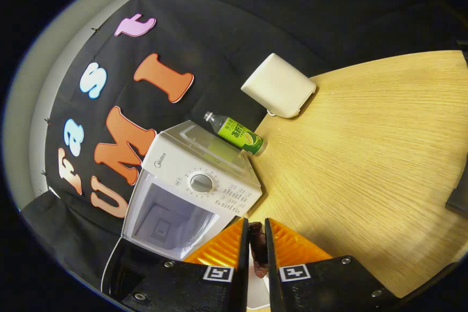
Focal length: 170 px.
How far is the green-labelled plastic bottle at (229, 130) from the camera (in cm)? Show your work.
True span: about 19.0 cm
Edges: (203, 114), (261, 149)
Span in the image = sqrt((261 - 203)^2 + (149 - 114)^2) = 68 px
Depth = focal length * true span / span in the image = 170 * 19.0 / 68 = 47.5 cm
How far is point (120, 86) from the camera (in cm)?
57.6
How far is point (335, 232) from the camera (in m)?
0.143
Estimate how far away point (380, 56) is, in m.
0.453
